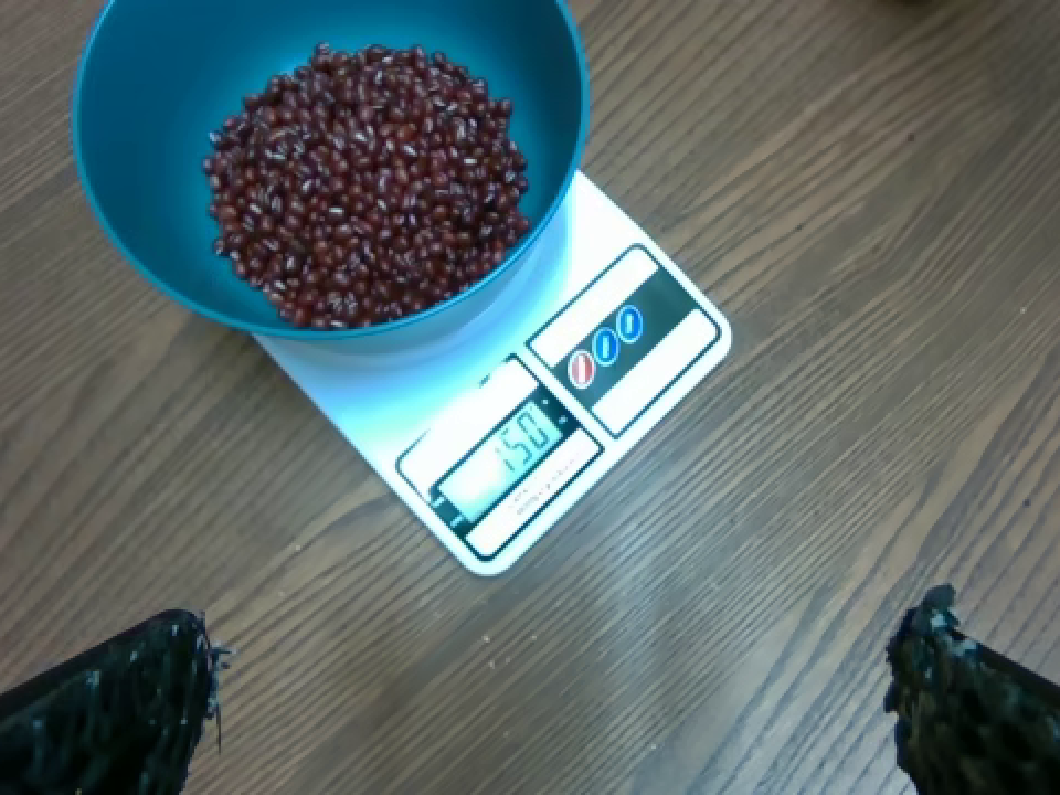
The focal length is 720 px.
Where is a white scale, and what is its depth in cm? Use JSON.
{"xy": [493, 418], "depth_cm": 29.6}
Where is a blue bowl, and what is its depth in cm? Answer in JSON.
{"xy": [184, 54], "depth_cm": 26.6}
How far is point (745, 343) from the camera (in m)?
0.327
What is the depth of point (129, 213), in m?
0.235
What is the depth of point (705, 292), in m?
0.331
